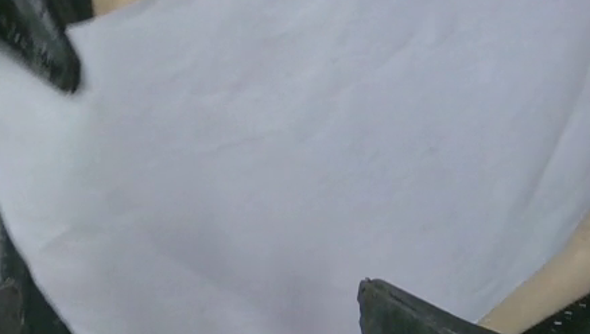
Between the surface at x=84, y=169 and the surface at x=528, y=261, how far is it? (in m) Just the number. 0.225
Depth estimate for the surface at x=100, y=224, please. (in m) Just the number. 0.187
what is distance of the surface at x=124, y=209 to the camera
(in m) Just the number. 0.186
Of the surface at x=528, y=261 and the surface at x=104, y=39, which is a longer way from the camera? surface at x=528, y=261
The surface at x=84, y=169 or the surface at x=55, y=329: which one is farther away from the camera? surface at x=55, y=329
